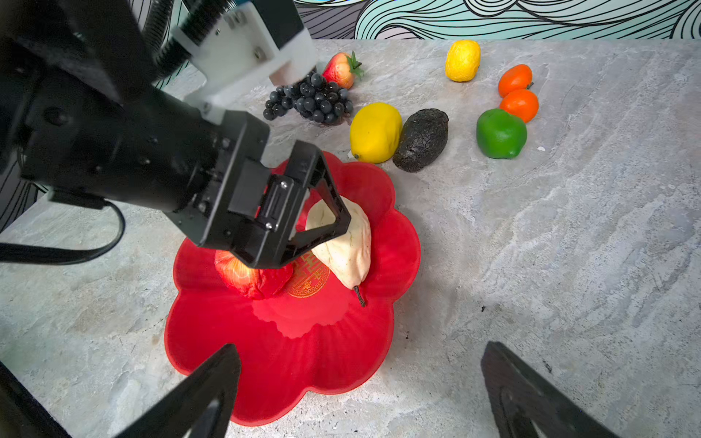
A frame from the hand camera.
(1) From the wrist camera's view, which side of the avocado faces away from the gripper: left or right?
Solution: right
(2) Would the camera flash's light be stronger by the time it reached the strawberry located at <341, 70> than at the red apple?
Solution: no
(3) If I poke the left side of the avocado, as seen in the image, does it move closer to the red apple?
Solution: no
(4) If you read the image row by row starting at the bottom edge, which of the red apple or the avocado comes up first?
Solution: the red apple
